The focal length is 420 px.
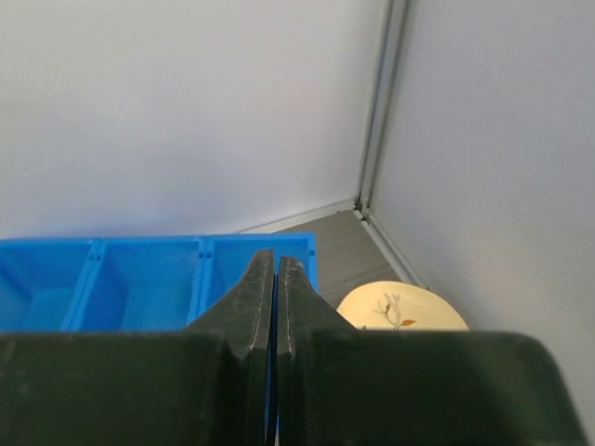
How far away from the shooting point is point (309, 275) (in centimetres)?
54.3

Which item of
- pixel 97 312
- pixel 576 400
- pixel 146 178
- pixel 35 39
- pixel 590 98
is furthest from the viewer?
pixel 146 178

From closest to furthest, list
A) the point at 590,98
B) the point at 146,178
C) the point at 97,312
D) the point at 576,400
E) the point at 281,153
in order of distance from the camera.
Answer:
the point at 590,98
the point at 576,400
the point at 97,312
the point at 146,178
the point at 281,153

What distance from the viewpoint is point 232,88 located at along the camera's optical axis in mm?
556

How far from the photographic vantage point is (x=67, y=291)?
2.108 feet

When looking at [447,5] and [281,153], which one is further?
[281,153]

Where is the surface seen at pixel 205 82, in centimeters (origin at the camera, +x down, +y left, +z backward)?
(-18.3, 12.0, -53.4)

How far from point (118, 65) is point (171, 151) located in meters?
0.14

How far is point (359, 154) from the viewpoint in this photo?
74.5 cm

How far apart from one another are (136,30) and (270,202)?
1.185 ft

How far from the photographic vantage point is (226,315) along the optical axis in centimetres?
8.8

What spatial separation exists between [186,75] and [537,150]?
413mm

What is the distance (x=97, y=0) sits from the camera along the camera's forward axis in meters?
0.42

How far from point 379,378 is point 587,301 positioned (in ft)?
1.62

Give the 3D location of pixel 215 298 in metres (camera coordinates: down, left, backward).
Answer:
(0.104, 0.113, -0.568)

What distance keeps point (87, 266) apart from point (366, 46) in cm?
49.3

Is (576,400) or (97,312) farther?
(97,312)

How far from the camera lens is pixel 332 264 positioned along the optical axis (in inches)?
27.70

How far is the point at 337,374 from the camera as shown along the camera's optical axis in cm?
3.3

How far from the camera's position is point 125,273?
621 mm

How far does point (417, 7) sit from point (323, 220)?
1.238 feet

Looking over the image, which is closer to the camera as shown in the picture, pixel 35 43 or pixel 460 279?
pixel 35 43

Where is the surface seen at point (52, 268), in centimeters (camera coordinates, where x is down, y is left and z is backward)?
(6.8, 36.7, -60.8)
